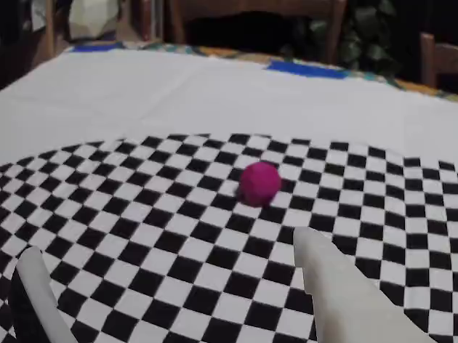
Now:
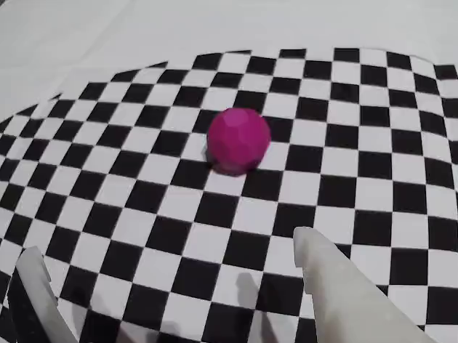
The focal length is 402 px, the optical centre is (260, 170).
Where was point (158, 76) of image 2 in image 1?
[203, 142]
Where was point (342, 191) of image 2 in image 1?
[325, 223]
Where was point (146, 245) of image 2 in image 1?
[189, 236]
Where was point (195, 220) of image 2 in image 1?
[226, 227]
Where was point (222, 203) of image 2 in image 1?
[244, 221]
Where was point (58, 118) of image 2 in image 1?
[123, 154]
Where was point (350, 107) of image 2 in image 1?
[337, 178]
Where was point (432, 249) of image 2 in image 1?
[384, 261]
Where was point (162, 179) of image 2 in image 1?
[204, 202]
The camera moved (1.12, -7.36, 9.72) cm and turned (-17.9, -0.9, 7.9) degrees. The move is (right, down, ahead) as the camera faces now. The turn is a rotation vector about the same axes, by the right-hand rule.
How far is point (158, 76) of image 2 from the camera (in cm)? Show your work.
Same point in image 1: (203, 142)
Lens distortion: too large to triangulate
Depth by eye ~ 27.5 cm
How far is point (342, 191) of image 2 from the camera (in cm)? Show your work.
Same point in image 1: (325, 223)
Lens distortion: small
Without the rotation = (325, 223) rotated by (17.9, 0.9, -7.9) degrees = (330, 87)
Disparity in y = 87 - 191 = -104 px
Pixels from centre = 87 - 170 = -83 px
Depth = (focal length * move down - pixels from centre * move ahead) / disparity = (402 * (-7.36) - (-83) * 9.72) / (-104) = (-2958.72 - (-806.76)) / (-104) = -2151.96 / (-104) = 20.7 cm
